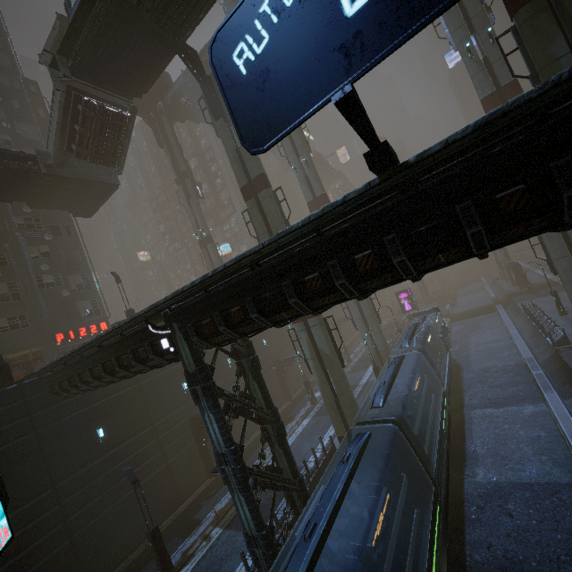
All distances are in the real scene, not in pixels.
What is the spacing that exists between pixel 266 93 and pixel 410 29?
1919 mm

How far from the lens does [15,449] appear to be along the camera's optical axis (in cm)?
1492

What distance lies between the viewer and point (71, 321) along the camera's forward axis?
2736 cm

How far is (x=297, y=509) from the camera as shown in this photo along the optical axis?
480 inches

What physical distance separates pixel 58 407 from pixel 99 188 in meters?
17.5

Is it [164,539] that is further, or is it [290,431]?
[290,431]

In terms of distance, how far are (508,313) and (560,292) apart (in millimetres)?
5574

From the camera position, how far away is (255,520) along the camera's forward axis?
9812mm

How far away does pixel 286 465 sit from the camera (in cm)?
1211

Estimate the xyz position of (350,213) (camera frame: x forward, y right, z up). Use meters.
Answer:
(6.80, 1.54, 1.73)

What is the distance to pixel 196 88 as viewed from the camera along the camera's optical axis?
37656mm

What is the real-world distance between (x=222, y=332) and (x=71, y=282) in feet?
95.2

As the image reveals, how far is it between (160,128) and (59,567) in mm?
41326

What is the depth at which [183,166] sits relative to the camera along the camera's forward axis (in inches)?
1458

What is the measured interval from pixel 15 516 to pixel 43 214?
25.9 meters

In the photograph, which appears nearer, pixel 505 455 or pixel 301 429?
pixel 505 455

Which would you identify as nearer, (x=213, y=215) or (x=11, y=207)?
(x=11, y=207)

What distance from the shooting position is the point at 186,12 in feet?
52.8

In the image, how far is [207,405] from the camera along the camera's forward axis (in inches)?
399

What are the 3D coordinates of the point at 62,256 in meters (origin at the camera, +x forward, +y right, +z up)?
(30.12, -23.58, 3.06)

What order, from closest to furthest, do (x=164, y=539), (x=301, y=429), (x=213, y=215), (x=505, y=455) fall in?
(x=505, y=455) → (x=164, y=539) → (x=301, y=429) → (x=213, y=215)

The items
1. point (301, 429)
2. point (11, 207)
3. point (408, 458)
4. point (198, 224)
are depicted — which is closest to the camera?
point (408, 458)

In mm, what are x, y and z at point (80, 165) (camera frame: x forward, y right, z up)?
(22609, -16215, 9503)
